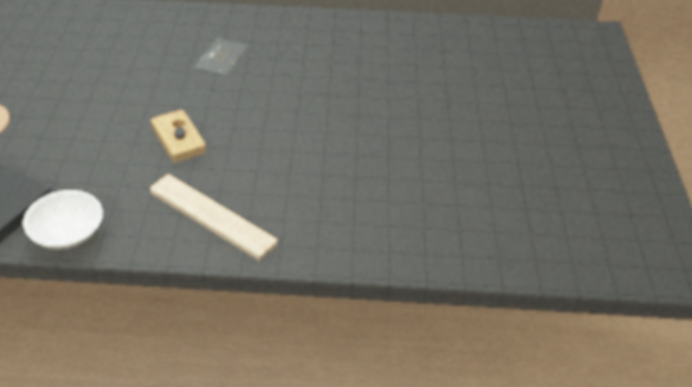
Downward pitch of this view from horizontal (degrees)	44°
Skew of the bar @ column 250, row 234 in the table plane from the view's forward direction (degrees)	56°
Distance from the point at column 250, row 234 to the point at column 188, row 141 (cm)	19.0 cm
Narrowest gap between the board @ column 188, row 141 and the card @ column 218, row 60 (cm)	11.7 cm
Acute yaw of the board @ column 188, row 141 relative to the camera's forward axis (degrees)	32°
